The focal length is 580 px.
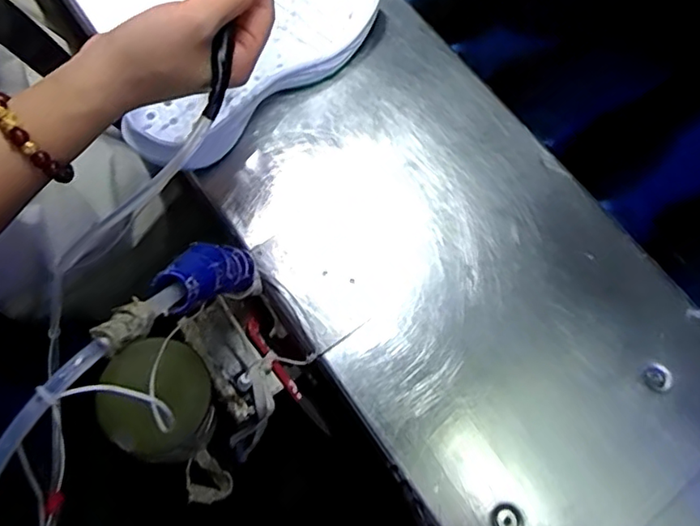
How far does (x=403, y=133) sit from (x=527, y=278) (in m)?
0.14

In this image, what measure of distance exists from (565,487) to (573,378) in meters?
0.07

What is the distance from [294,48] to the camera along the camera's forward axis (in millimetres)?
439

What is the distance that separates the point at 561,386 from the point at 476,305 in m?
0.07

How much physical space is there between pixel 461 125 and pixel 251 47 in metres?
0.21

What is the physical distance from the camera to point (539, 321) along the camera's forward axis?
408mm

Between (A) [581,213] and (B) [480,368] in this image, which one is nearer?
(B) [480,368]

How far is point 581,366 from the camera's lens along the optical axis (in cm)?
40.0

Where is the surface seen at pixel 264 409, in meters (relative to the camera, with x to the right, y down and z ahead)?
(-0.061, 0.103, 0.417)

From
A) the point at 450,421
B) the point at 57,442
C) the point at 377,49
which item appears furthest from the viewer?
the point at 377,49

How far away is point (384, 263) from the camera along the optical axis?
40.8 cm

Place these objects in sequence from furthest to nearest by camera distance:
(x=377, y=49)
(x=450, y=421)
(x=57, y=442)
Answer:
(x=377, y=49) → (x=57, y=442) → (x=450, y=421)

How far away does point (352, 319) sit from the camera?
15.37 inches

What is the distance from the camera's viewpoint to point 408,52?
470 millimetres

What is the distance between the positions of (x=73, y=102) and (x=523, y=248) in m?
0.31

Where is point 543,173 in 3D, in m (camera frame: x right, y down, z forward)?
(0.146, -0.069, 0.441)

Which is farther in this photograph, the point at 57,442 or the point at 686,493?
the point at 57,442

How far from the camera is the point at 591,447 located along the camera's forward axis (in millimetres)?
383

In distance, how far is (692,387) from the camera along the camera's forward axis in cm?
40.0

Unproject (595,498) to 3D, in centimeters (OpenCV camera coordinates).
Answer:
(14.8, 14.0, 37.4)

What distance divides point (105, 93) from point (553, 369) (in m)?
0.32

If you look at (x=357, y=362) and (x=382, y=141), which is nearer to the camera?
(x=357, y=362)

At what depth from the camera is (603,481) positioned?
0.38m
